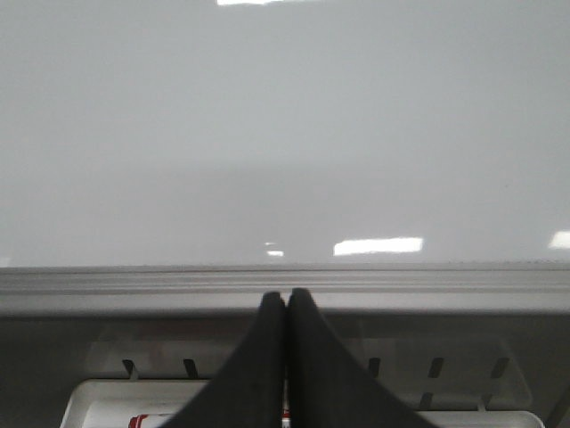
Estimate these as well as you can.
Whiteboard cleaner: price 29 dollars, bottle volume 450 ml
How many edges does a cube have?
12 edges

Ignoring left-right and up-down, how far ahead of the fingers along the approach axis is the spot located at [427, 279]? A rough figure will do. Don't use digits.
six centimetres

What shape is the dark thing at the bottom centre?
It tapers upward to a narrow, blunt tip.

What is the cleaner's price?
29 dollars

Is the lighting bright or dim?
Fairly dim

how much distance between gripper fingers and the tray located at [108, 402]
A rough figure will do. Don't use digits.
twenty-three centimetres

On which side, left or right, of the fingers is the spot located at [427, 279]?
right

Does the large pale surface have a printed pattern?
No, it is plain, with a few bright reflections.

